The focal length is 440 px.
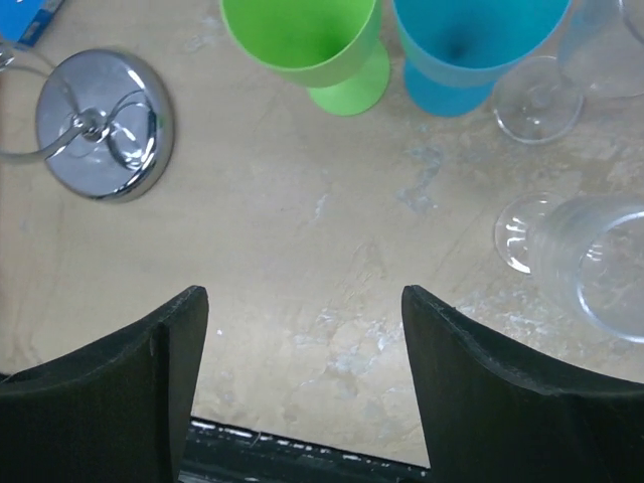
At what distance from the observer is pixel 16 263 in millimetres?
474

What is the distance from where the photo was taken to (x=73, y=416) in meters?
0.062

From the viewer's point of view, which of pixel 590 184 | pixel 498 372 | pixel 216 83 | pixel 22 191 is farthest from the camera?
pixel 22 191

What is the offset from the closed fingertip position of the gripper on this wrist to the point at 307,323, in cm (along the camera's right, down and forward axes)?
(-0.8, 6.0, 26.3)

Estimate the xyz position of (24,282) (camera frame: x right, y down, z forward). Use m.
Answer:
(-0.334, 0.046, 0.475)

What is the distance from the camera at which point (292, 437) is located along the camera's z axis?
42.9 centimetres

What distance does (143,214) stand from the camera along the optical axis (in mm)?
435

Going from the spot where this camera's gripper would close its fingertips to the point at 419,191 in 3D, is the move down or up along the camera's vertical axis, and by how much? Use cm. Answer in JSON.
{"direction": "up", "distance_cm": 6.0}

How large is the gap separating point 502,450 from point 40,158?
401 millimetres

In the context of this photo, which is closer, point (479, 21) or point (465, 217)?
point (479, 21)

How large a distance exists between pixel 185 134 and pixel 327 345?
0.242 meters

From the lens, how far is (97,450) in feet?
0.227

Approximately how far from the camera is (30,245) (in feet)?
1.534

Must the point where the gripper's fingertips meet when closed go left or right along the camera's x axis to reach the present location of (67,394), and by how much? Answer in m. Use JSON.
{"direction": "left", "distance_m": 0.031}

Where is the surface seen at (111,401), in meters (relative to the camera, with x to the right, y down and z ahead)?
(-0.037, 0.028, 0.074)

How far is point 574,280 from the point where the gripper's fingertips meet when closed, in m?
0.127

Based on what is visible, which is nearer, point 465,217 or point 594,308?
point 594,308

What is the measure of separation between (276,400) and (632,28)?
39.0 cm

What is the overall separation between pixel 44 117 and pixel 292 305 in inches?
12.08

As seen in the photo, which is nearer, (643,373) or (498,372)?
(498,372)

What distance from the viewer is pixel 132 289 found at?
44.8cm

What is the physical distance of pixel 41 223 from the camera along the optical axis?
0.461 meters

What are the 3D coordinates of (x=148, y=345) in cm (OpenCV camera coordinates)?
(-3.8, 2.3, 9.3)

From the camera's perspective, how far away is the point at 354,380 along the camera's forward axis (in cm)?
41.0

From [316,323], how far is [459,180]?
18.0cm

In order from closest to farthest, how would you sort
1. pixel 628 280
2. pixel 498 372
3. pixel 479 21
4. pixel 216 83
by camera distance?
pixel 498 372 → pixel 628 280 → pixel 479 21 → pixel 216 83

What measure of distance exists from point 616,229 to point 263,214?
285 millimetres
